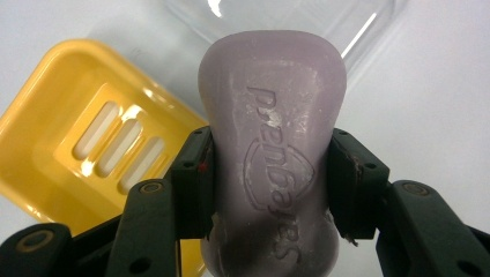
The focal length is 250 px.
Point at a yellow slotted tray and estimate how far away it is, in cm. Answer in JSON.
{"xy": [96, 127], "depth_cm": 15.0}
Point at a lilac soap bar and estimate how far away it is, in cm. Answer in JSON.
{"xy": [273, 72], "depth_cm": 7.6}
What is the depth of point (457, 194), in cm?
15.9
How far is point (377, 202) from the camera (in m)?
0.07
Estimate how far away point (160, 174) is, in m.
0.15
